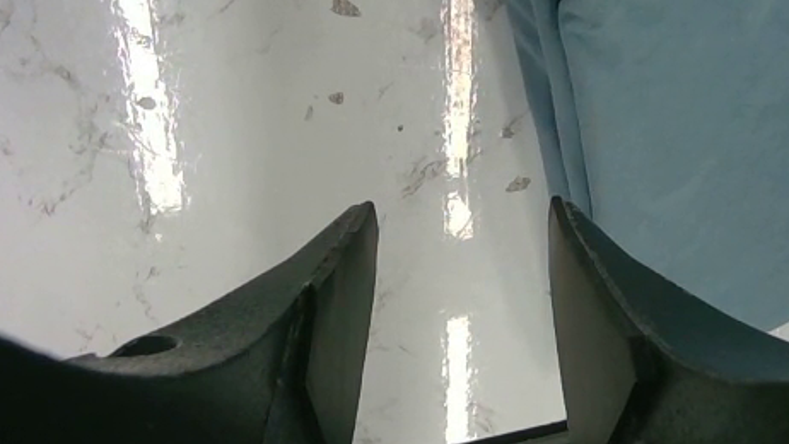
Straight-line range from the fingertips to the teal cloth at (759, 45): 0.166 m.
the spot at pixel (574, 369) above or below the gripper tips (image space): Below.
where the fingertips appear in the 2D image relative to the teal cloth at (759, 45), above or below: Below.
